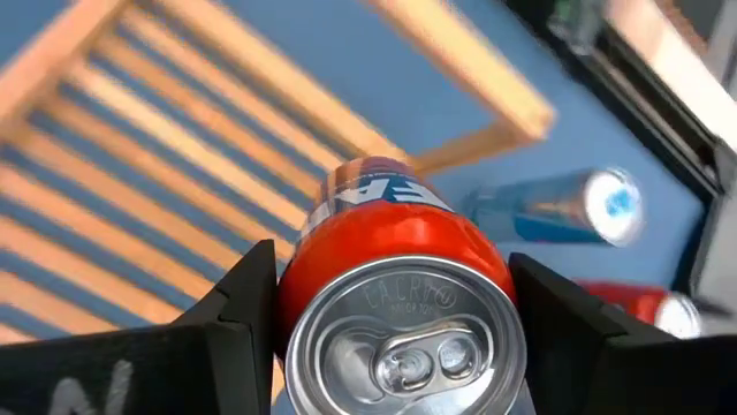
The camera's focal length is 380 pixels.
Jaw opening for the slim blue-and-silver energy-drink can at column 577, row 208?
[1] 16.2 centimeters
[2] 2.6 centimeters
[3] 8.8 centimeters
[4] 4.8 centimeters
4
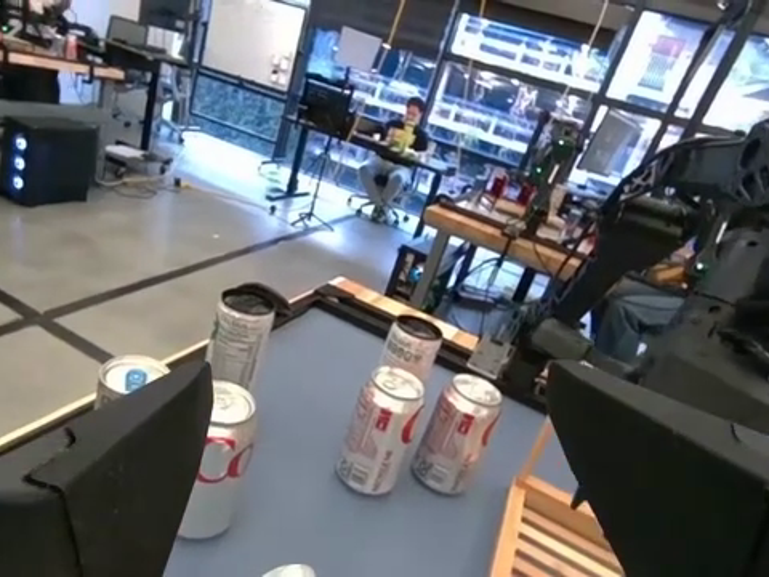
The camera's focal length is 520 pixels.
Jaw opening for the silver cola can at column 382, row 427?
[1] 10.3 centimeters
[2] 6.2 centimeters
2
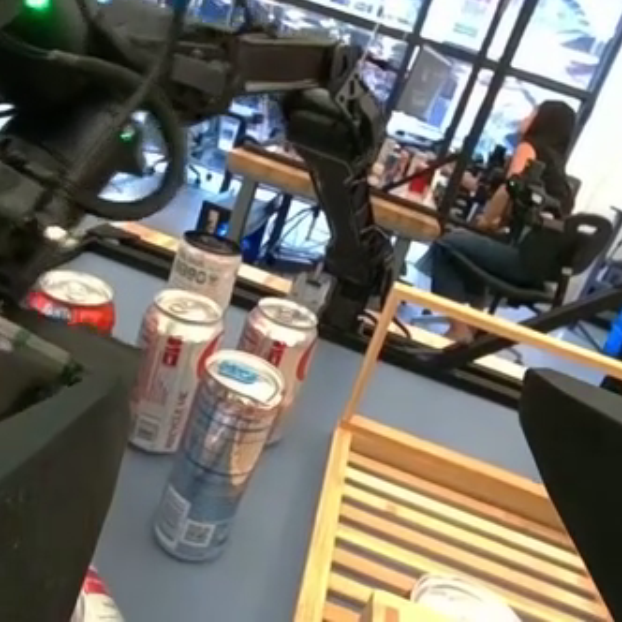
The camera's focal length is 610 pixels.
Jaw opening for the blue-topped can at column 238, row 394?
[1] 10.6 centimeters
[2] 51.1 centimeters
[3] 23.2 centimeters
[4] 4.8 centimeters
4
